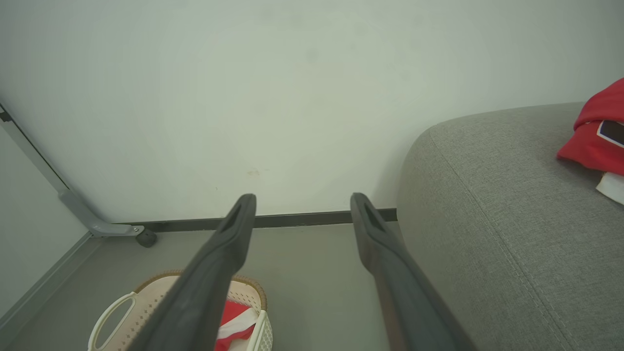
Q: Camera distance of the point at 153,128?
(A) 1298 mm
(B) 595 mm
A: B
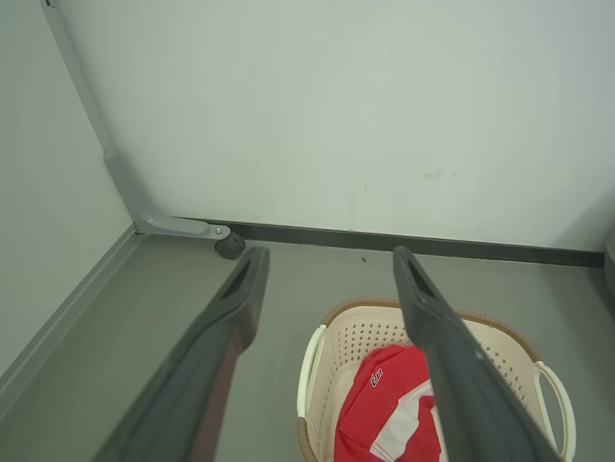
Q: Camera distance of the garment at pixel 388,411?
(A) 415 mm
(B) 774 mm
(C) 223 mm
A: A
